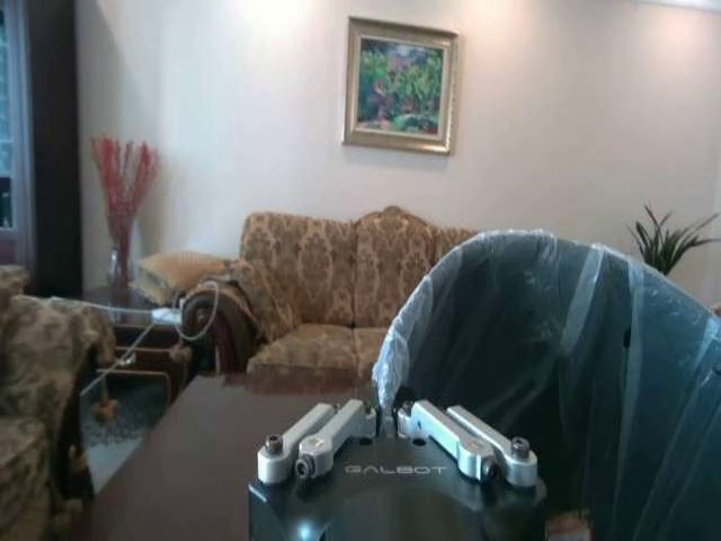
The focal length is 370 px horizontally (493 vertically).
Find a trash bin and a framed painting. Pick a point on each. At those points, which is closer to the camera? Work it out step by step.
Trash bin: pixel (561, 340), depth ≈ 26.8 cm
Framed painting: pixel (401, 67), depth ≈ 264.2 cm
Comparison: 26.8 < 264.2
Closer: trash bin
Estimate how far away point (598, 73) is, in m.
2.79
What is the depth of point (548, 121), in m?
2.78
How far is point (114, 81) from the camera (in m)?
2.50
